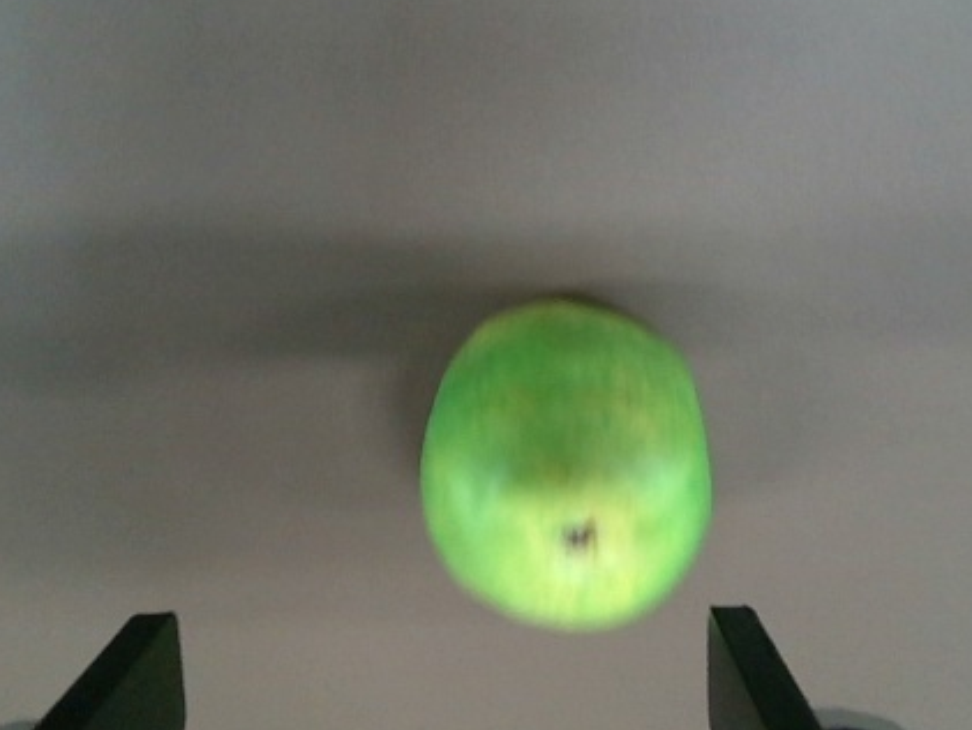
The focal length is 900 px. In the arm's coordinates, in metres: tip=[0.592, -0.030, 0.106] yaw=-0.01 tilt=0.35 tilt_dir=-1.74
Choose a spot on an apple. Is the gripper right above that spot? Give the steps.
Apple: pixel (562, 447)
Going straight down, the gripper lands at: (470, 441)
Offset right in the image ≈ 0.022 m
Offset up in the image ≈ 0.002 m
Image right, in the arm's axes = (cos(yaw), sin(yaw)) = (cos(-0.01), sin(-0.01)) = (1.000, -0.010)
Image up, in the arm's axes = (-sin(yaw), cos(yaw)) = (0.010, 1.000)
Move = offset right × image right + offset up × image up = 0.022 × (1.000, -0.010) + 0.002 × (0.010, 1.000) = (0.022, 0.002) m
Target = tip + move = (0.592, -0.030) + (0.022, 0.002) = (0.614, -0.028) m
Distance to move = √(0.022² + 0.002²) = 0.022 m
Lined up (within 0.02 m)? 0.022 ≥ 0.02, so no
